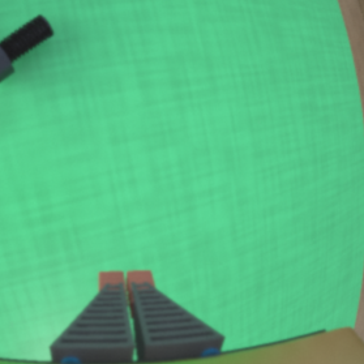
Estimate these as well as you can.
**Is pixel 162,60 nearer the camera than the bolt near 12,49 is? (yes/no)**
No.

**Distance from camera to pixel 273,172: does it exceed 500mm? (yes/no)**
No.

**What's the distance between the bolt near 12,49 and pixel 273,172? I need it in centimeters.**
20cm.

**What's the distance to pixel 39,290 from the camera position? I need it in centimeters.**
17cm.

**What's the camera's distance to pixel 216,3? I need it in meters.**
0.21m.

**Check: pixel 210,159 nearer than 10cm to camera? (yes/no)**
No.

